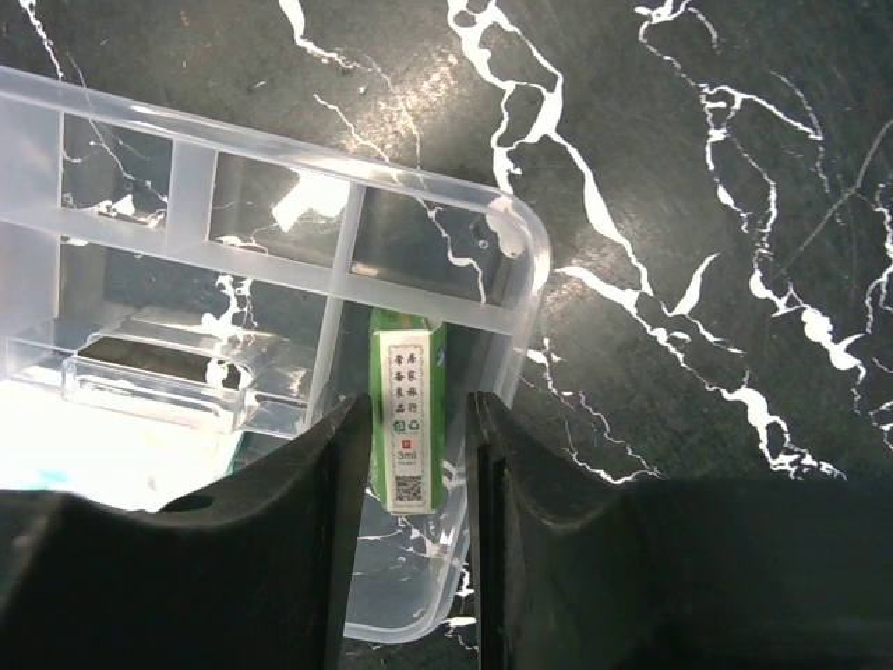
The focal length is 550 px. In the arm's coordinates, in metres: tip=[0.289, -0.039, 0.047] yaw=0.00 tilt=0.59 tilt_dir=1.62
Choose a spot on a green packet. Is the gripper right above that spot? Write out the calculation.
Green packet: pixel (408, 349)
Where the gripper would land: (418, 395)
Error right in the picture ~ -0.003 m
Error up in the picture ~ 0.013 m
Picture right, in the arm's axes = (cos(yaw), sin(yaw)) = (cos(0.00), sin(0.00)) = (1.000, 0.000)
Picture up, in the arm's axes = (-sin(yaw), cos(yaw)) = (0.000, 1.000)
Move = error right * picture right + error up * picture up = -0.003 * (1.000, 0.000) + 0.013 * (0.000, 1.000) = (-0.003, 0.013) m
Goal = tip + move = (0.289, -0.039) + (-0.003, 0.013) = (0.286, -0.026) m
Distance to move = sqrt((-0.003)**2 + 0.013**2) = 0.013 m
Lined up (within 0.02 m)? 0.013 < 0.02, so yes
